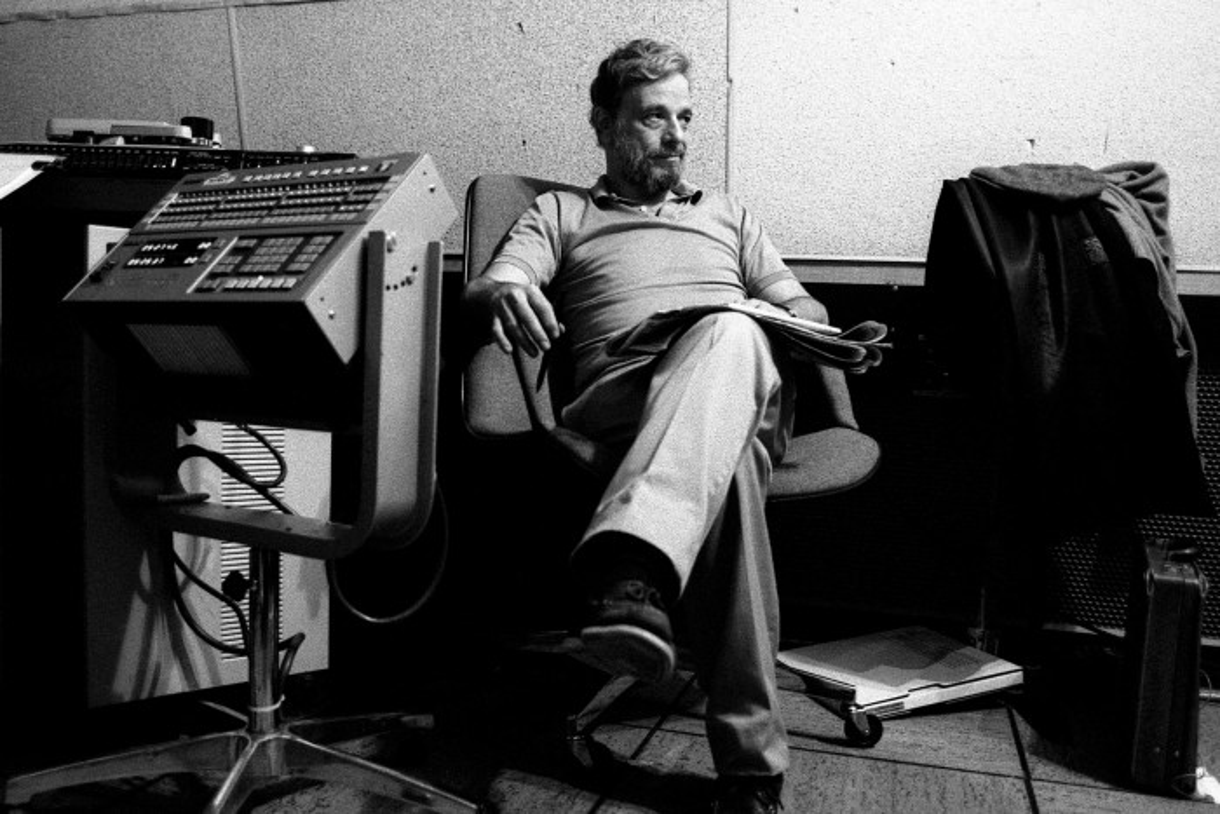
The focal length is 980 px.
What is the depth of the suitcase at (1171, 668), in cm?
131.3
